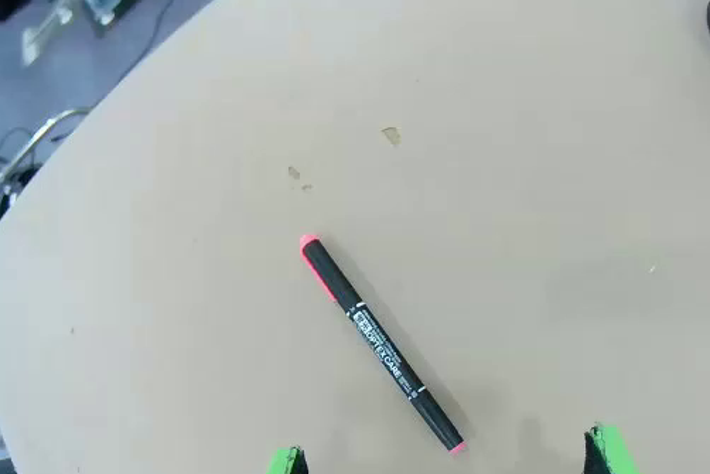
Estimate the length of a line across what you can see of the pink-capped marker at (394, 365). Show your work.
Actual span ≈ 13.8 cm
Endpoints: (301, 236), (457, 452)
Span in the image = √((457 − 301)² + (452 − 236)²) = 266 px
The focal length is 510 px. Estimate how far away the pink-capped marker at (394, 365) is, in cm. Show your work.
Depth = focal length × actual span / span in the image = 510 × 13.8 / 266 = 26.5 cm
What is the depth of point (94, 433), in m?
0.281
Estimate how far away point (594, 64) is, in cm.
25.2
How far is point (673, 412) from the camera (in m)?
0.228
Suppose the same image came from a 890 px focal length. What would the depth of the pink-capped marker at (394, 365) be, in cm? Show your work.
Depth = focal length × actual span / span in the image = 890 × 13.8 / 266 = 46.2 cm
